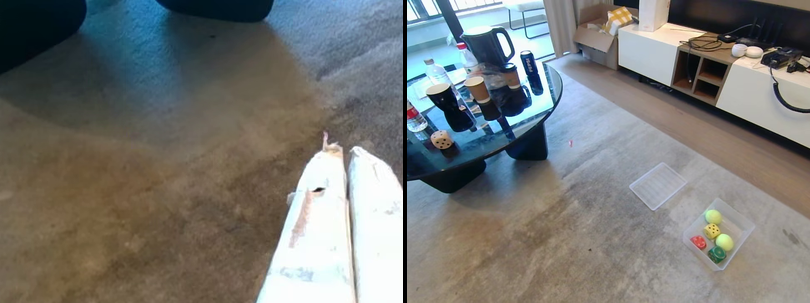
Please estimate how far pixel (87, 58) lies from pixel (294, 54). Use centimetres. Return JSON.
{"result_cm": 39.6}
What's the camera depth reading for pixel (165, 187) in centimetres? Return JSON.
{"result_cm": 89.6}
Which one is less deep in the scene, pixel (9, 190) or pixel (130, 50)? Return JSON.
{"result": "pixel (9, 190)"}
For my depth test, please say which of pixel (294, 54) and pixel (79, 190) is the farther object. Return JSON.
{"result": "pixel (294, 54)"}
